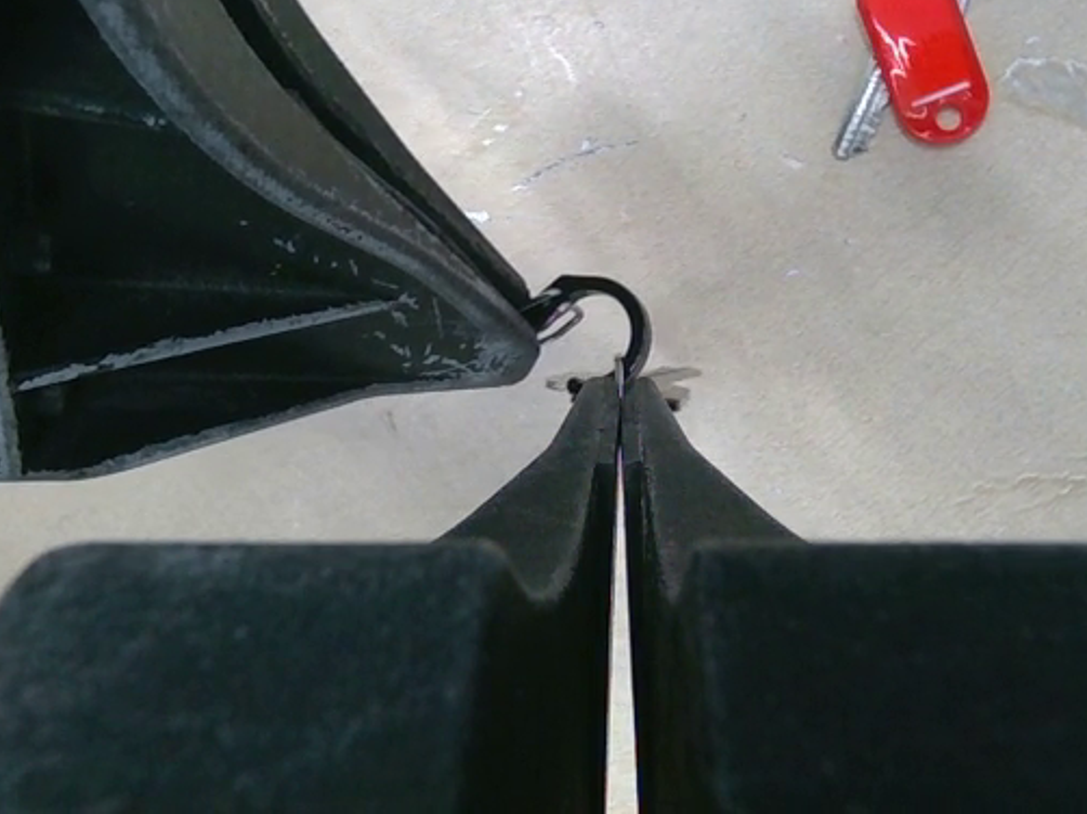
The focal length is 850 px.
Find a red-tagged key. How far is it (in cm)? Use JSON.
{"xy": [912, 18], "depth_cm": 20.5}
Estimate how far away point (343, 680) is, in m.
0.031
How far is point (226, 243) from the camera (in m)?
0.109
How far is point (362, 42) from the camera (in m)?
0.242
